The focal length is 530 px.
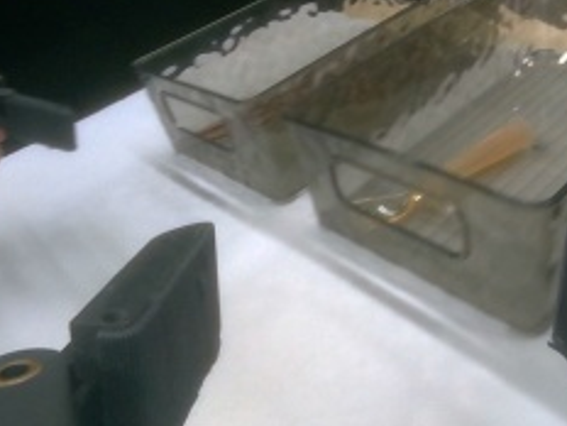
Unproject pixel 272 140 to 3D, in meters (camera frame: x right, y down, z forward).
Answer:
(-0.006, -0.043, 0.324)

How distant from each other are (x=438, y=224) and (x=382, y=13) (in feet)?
1.20

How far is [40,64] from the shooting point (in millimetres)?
844

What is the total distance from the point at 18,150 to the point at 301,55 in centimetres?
28.5

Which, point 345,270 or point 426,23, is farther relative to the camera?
point 426,23

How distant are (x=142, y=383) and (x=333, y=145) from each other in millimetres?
202

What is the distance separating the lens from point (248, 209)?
0.36 m

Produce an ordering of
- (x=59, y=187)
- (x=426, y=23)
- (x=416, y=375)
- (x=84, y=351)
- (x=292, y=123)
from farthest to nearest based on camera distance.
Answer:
(x=59, y=187)
(x=426, y=23)
(x=292, y=123)
(x=416, y=375)
(x=84, y=351)

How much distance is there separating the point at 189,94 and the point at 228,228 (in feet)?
0.30

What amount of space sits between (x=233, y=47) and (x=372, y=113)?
18.1 cm

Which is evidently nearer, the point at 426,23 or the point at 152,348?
the point at 152,348

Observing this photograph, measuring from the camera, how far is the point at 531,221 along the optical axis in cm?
18.3

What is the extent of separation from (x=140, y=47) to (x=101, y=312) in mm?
871

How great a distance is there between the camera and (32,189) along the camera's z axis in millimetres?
458

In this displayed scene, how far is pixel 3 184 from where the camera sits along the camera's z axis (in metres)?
0.48

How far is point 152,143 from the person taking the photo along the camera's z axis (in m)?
0.47

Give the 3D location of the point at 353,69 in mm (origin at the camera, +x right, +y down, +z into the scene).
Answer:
(41, -82, 304)

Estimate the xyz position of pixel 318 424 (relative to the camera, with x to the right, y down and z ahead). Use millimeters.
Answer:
(15, 89, 223)

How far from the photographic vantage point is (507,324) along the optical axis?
9.16 inches

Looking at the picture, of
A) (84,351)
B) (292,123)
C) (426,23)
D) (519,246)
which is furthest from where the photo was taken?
(426,23)

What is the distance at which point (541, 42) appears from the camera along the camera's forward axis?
0.41m

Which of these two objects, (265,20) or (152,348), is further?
(265,20)

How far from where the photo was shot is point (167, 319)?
0.07 metres
